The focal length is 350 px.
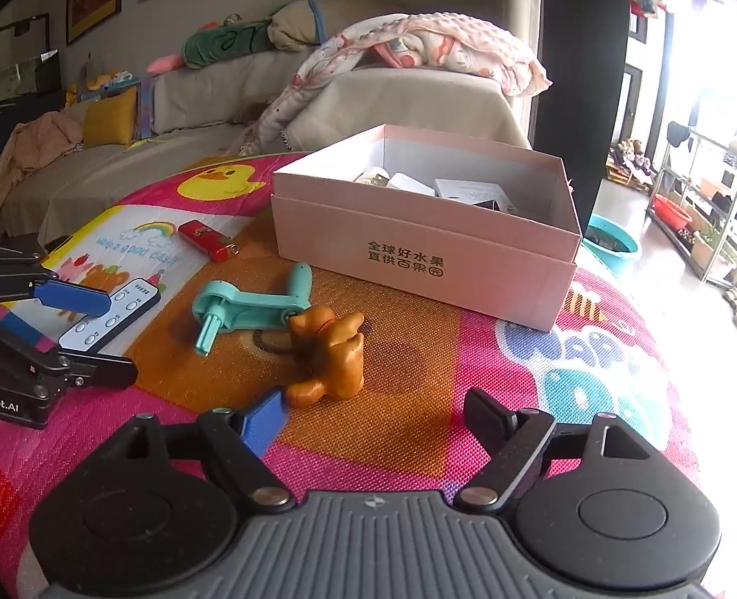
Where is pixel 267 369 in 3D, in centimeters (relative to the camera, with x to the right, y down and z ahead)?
(-5.3, 3.7, 18.0)

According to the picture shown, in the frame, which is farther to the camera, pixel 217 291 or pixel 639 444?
pixel 217 291

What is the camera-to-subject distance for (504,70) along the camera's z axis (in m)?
0.460

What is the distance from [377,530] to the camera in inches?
1.82

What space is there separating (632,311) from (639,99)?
375.0 cm

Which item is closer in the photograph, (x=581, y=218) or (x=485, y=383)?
(x=485, y=383)

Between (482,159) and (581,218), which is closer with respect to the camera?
(482,159)

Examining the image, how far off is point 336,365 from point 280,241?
5.34 inches

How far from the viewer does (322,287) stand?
23.6cm

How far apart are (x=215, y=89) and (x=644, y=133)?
146.87 inches

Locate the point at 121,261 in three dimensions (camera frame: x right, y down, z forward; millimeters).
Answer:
(-223, -36, 261)

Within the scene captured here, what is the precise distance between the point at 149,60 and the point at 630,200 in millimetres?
3312

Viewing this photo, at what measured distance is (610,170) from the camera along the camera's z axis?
2443 mm

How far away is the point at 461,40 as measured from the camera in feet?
1.341

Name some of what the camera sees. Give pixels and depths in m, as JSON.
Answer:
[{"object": "open pink box", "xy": [417, 255], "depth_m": 0.209}, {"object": "red lighter", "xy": [209, 239], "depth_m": 0.267}, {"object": "teal crank handle", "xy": [250, 309], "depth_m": 0.194}, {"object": "blue basin", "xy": [611, 241], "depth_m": 1.267}, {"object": "blanket", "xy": [417, 42], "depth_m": 0.416}]

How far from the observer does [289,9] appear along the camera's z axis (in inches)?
34.09

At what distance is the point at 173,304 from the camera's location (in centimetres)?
22.0

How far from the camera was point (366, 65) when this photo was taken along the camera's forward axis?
0.470 m
